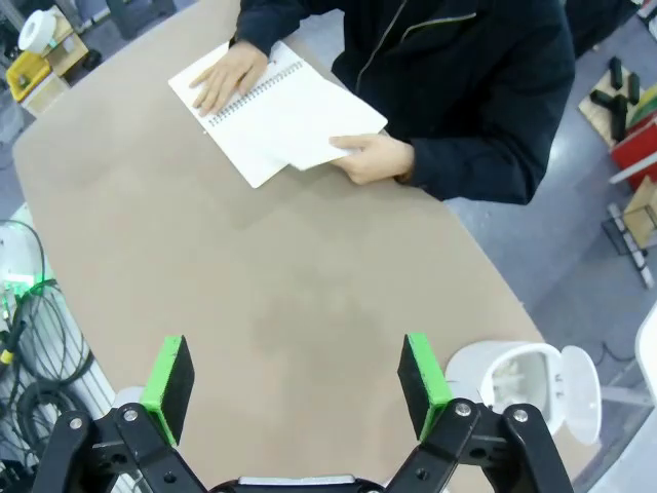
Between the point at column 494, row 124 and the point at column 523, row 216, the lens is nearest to the point at column 494, row 124.
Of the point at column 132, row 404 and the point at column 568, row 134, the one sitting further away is the point at column 568, row 134.
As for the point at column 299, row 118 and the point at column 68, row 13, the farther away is the point at column 68, row 13.
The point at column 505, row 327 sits 535 millimetres from the camera.
